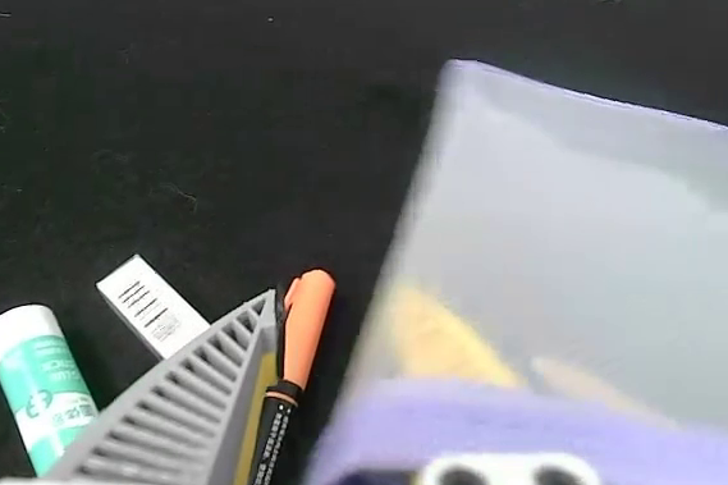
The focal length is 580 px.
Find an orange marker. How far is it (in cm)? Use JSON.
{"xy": [298, 341], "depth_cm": 18.6}
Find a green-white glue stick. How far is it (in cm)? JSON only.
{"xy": [35, 384], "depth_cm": 16.4}
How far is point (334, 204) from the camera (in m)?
0.24
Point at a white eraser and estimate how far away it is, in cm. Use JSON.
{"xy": [150, 303], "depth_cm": 18.4}
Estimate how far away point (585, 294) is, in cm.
19.7
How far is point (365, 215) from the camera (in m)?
0.23
